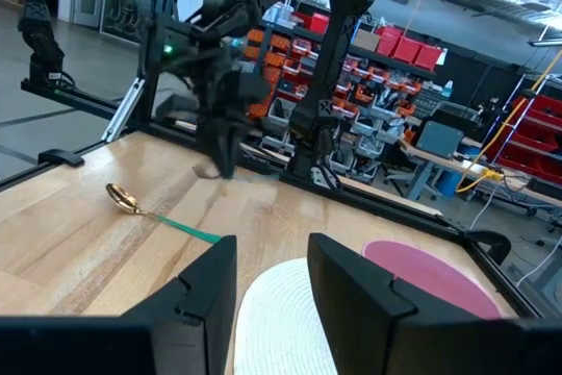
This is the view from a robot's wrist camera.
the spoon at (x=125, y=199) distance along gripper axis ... 31.1 centimetres
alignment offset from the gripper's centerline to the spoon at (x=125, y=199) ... 16.0 centimetres left and 11.1 centimetres down
